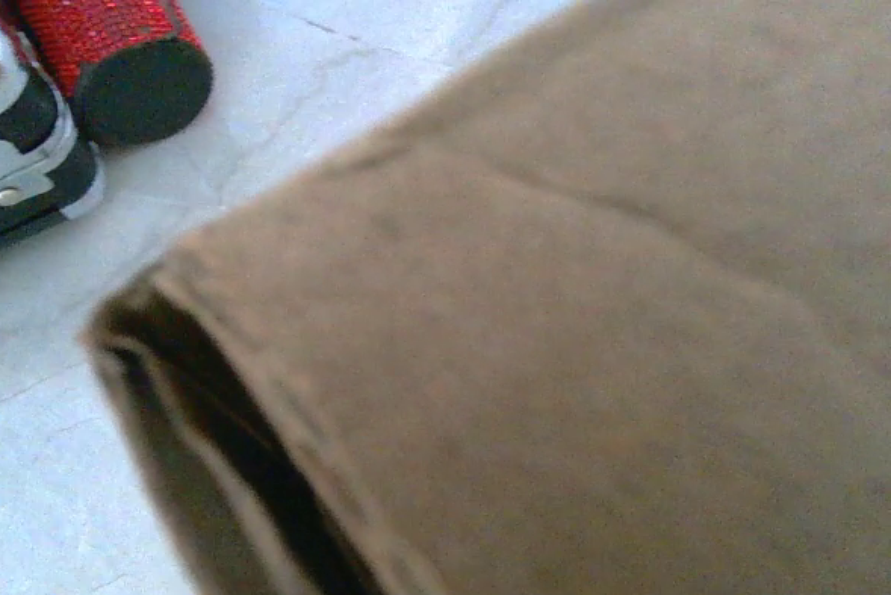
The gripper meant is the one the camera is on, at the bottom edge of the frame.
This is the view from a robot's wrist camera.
To center the gripper on the red glittery cylinder, go left or right?
Answer: It's left for the red glittery cylinder.
The black case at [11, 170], left or right of the fingertips, and how much?
Answer: Should be 3.4 inches left.
How far in the gripper's pointing direction does the black case lie beyond the fingertips?
Answer: 2.7 inches along the approach axis.
find the forward offset of the red glittery cylinder from the fingertips along the gripper's pointing direction
Answer: 3.7 inches forward.
Does the robot need to move its hand up or down, as its camera sees things, to point at the red glittery cylinder?
Answer: Go up to aim at the red glittery cylinder.
In image space from the wrist cam, does the gripper go up or down toward the black case?
Answer: Up, in its own frame.
